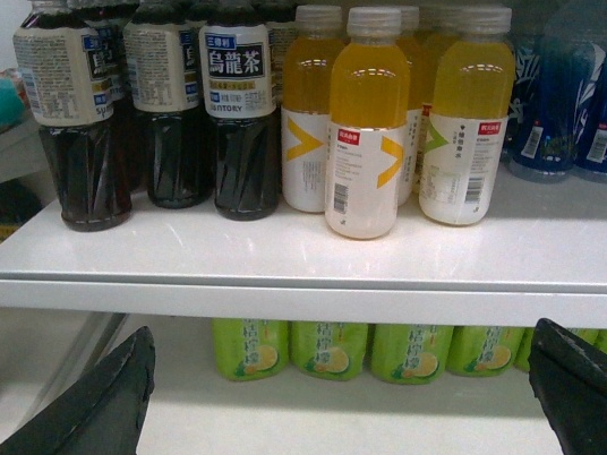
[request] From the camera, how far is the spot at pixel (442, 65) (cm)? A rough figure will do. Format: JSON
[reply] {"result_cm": 38}
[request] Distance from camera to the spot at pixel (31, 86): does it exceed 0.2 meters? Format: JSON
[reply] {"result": true}
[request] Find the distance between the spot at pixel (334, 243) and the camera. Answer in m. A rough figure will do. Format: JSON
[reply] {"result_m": 0.39}
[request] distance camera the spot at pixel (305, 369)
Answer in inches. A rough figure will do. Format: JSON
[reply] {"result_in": 23}
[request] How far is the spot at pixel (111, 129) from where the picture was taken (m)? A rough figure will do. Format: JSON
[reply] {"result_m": 0.39}
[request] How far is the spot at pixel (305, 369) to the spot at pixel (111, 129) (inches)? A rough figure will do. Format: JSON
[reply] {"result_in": 15}
